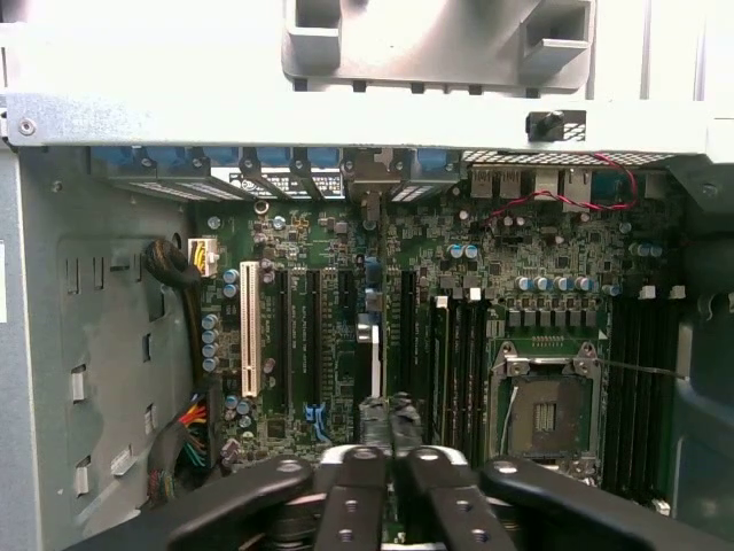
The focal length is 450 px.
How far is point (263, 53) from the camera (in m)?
0.300
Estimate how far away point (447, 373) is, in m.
0.296
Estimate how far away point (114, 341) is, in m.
0.204
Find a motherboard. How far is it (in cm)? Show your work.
Pixel: (467, 301)
Edges: (202, 308), (611, 328)
Apparent size = √((611 − 202)² + (328 − 308)²) = 409 px
Real size ≈ 27.4 cm
Depth = focal length × real size / apparent size = 450 × 27.4 / 409 = 30.1 cm
